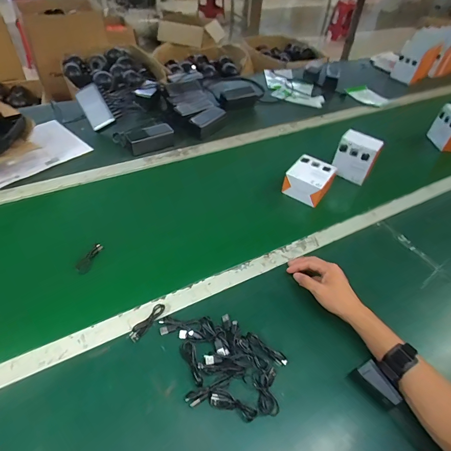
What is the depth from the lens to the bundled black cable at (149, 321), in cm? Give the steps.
Edges: (163, 304), (130, 339)
Actual size across the view ≈ 8.5 cm
Size in pixels = √((163 − 130)² + (339 − 304)²) = 48 px
Focal length ≈ 320 px
Distance = focal length × actual size / size in pixels = 320 × 8.5 / 48 = 56.7 cm
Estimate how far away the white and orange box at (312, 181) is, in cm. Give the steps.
Edges: (318, 159), (298, 201)
Actual size across the view ≈ 12.8 cm
Size in pixels = √((318 − 298)² + (201 − 159)²) = 47 px
Distance = focal length × actual size / size in pixels = 320 × 12.8 / 47 = 87.1 cm
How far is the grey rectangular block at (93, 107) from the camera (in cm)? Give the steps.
Edges: (84, 87), (106, 126)
Actual size across the view ≈ 13.7 cm
Size in pixels = √((106 − 84)² + (126 − 87)²) = 45 px
Distance = focal length × actual size / size in pixels = 320 × 13.7 / 45 = 97.4 cm
